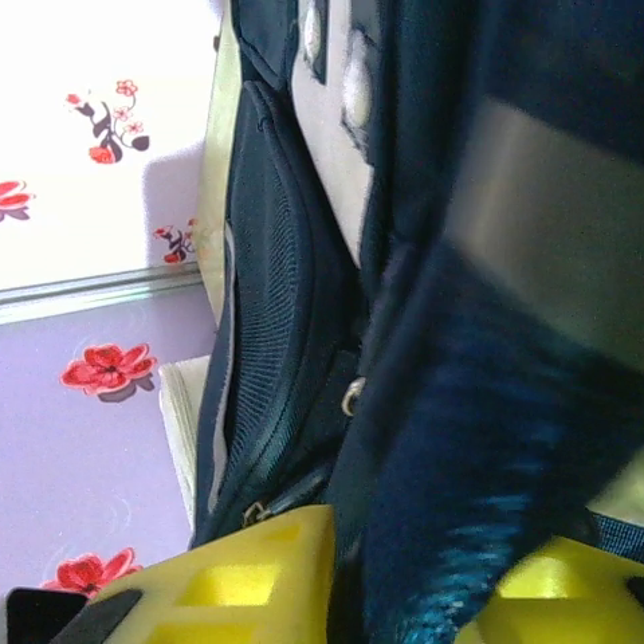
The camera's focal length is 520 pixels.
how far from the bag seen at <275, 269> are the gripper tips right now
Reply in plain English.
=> 122 mm away.
